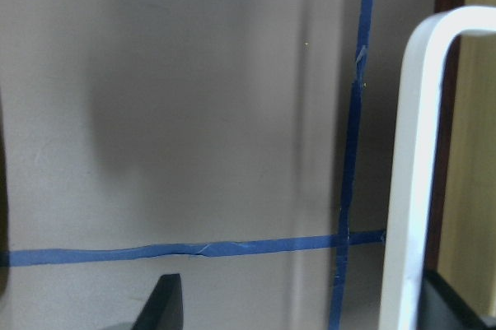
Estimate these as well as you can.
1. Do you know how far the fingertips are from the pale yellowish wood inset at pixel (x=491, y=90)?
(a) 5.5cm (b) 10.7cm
b
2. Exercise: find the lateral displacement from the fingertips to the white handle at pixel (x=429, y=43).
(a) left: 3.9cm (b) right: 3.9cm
b
